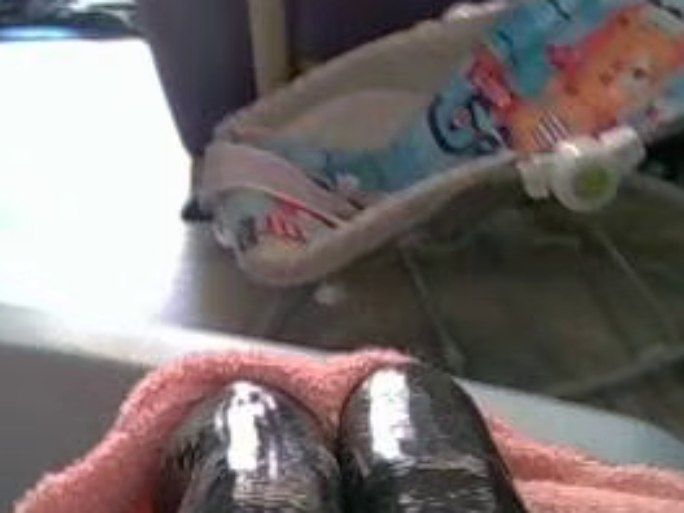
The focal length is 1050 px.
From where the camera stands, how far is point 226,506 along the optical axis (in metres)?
0.070

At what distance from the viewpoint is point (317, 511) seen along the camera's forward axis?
71 mm

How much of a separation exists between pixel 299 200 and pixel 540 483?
1.123 m

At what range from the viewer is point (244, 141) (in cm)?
131.4

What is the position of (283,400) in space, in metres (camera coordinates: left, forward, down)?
(0.005, 0.094, 0.013)

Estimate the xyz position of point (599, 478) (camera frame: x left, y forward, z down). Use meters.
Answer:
(-0.026, 0.108, 0.023)

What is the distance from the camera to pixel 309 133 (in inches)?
53.10

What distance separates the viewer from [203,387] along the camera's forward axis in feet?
0.323

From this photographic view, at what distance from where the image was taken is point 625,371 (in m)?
1.206

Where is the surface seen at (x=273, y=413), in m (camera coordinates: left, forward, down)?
(0.006, 0.089, 0.014)

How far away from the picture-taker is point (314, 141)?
4.410 ft

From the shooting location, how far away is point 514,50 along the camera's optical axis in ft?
4.424

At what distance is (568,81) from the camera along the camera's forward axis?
4.271 feet
